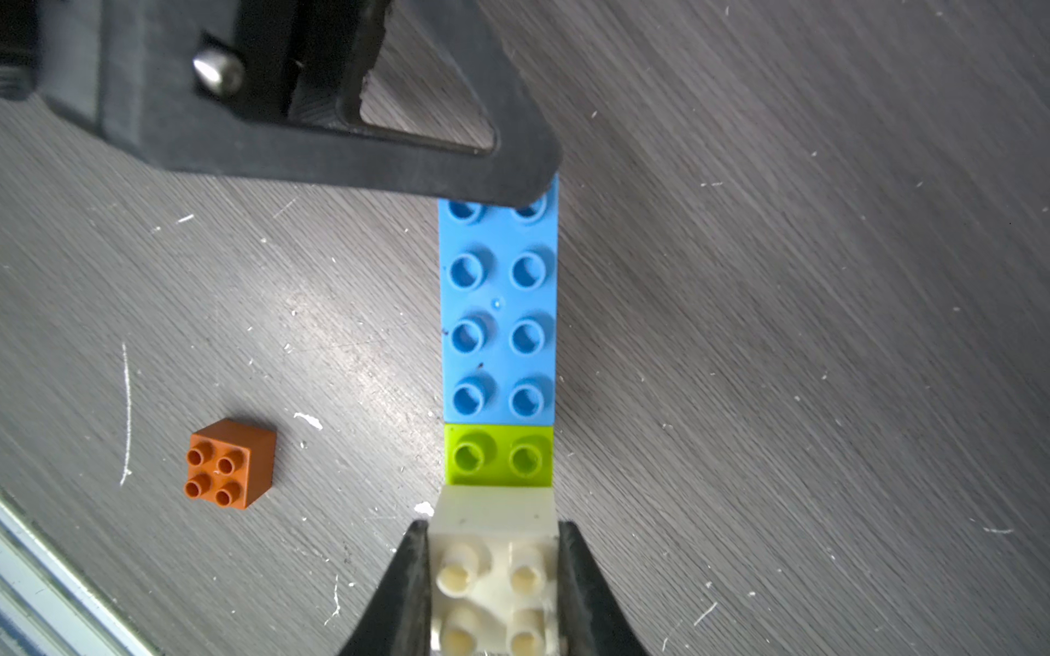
The depth of the blue brick located at (497,244) is 4 inches.
distance from the blue brick located at (497,244) to the lime green brick located at (505,456) is roughly 2 inches
The lime green brick located at (505,456) has a depth from the camera of 4 inches.
